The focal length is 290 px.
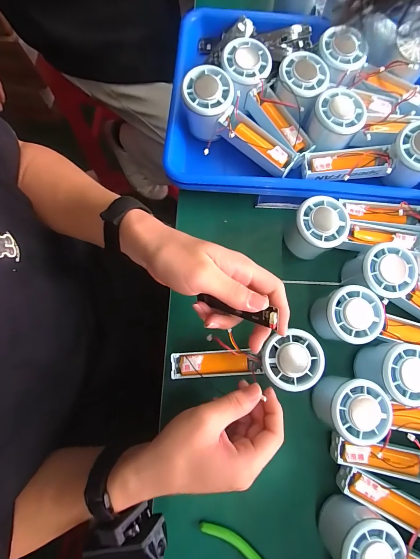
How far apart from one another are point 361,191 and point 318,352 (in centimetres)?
19.9

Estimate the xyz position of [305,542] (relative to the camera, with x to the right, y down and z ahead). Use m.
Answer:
(0.100, 0.272, 0.286)

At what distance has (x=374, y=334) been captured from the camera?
0.896 ft

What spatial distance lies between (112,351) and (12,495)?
0.702ft

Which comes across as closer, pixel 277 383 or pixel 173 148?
pixel 277 383

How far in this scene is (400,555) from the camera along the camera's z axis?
0.748ft

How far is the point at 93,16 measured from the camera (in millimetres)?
507

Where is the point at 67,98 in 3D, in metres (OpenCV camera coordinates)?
(-0.500, -0.648, 1.110)

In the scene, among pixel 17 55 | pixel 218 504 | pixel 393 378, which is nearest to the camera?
pixel 393 378

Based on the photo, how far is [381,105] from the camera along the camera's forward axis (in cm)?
34.3

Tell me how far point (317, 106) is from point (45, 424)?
0.45 metres

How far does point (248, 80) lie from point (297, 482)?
17.73 inches

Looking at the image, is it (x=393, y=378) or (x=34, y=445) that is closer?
(x=393, y=378)

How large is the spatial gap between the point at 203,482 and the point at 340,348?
20.2 centimetres

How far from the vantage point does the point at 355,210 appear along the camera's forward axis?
1.086 ft

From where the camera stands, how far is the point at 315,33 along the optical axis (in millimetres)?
383

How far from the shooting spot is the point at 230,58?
339 mm

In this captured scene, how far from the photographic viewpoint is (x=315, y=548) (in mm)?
284

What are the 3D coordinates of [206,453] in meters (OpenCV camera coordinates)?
(-0.001, 0.140, 0.231)

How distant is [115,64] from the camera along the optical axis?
554 millimetres

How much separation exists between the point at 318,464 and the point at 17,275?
1.158 feet

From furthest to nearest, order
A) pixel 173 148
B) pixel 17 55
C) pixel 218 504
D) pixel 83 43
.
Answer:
pixel 17 55 > pixel 83 43 > pixel 173 148 > pixel 218 504

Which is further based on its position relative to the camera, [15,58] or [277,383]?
[15,58]
